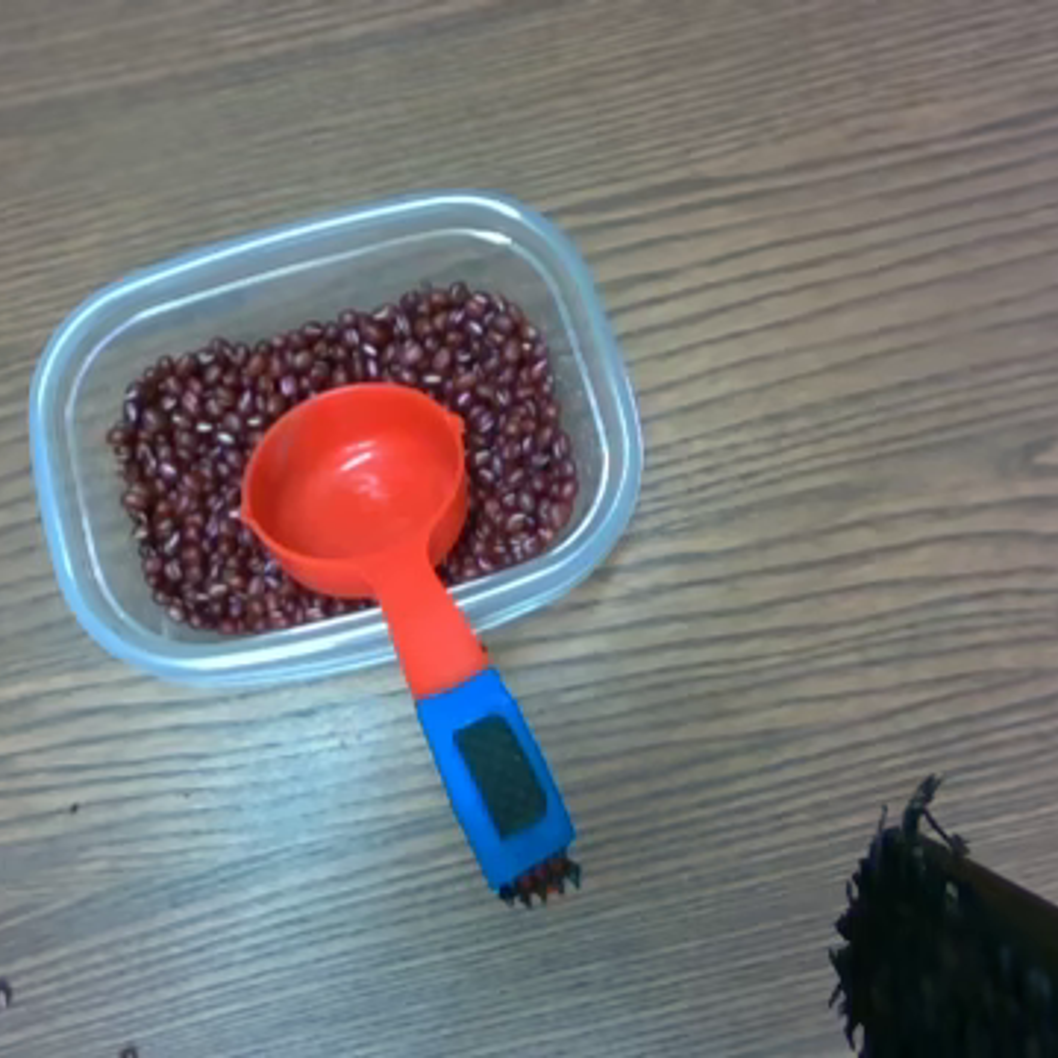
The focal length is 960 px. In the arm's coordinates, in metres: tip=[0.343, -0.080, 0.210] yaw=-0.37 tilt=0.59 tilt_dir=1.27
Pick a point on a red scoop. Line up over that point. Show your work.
Red scoop: pixel (357, 492)
Spot straight below the gripper: (427, 764)
Gap right in the picture: about -0.023 m
Gap up in the picture: about 0.076 m
Picture right, in the arm's axes = (cos(yaw), sin(yaw)) = (cos(-0.37), sin(-0.37)) = (0.932, -0.362)
Picture up, in the arm's axes = (-sin(yaw), cos(yaw)) = (0.362, 0.932)
Move = gap right * picture right + gap up * picture up = -0.023 * (0.932, -0.362) + 0.076 * (0.362, 0.932) = (0.006, 0.079) m
New position = tip + move = (0.343, -0.080) + (0.006, 0.079) = (0.349, -0.001) m
Length of the move = sqrt(0.006^2 + 0.079^2) = 0.079 m
Lined up already (within 0.02 m)? 0.079 >= 0.02, so no
